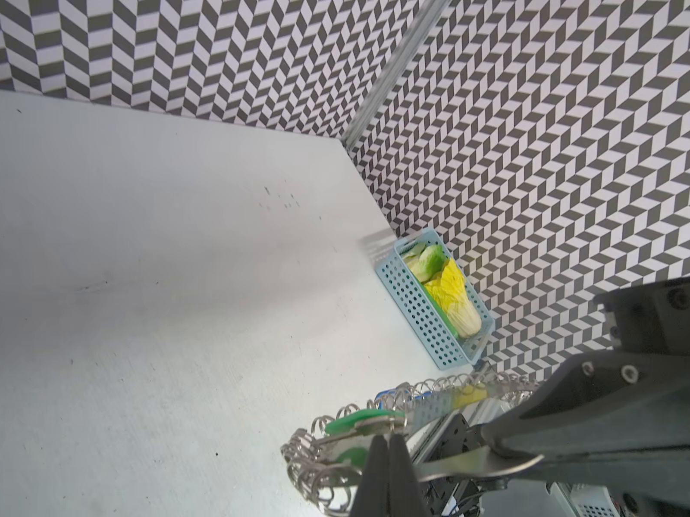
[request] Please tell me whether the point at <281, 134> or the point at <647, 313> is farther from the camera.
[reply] point at <281, 134>
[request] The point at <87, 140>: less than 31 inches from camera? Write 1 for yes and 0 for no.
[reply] 1
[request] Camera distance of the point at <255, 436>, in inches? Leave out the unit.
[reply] 14.7
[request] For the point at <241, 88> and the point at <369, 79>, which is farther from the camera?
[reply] point at <369, 79>
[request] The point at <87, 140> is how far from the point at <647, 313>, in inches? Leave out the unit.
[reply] 25.1
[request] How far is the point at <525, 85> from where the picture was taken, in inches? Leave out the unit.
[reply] 21.7
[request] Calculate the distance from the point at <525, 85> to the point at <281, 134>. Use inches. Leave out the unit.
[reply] 20.9
